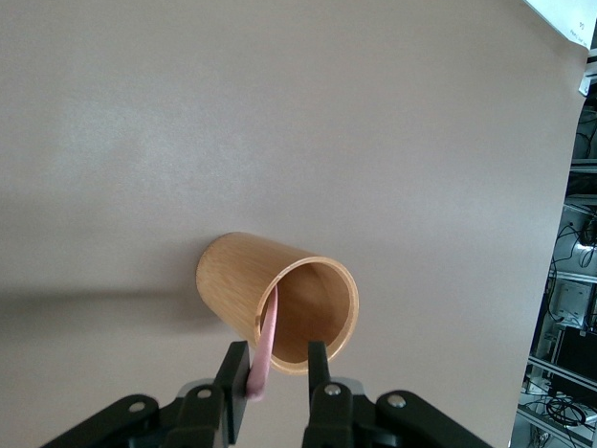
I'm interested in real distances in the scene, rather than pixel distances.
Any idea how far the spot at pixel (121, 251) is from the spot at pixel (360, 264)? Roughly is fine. 246 mm.
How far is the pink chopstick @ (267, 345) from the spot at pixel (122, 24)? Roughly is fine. 249 mm.
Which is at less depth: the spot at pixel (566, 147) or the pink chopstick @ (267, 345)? The pink chopstick @ (267, 345).
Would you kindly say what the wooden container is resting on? The wooden container is lying on a plain, light-coloured surface.
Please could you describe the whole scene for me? A light wooden cup lies on its side on a plain pale surface, with a slim pink object at its opening. The black jaws of a gripper reach in from the bottom of the view. Beyond the edge of the surface on the right, there are dark cables and metal framing.
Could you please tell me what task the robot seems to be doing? The gripper seems to be putting a pink, stick-like object into a wooden cup or taking it out.
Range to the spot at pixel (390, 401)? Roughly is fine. 108 mm.
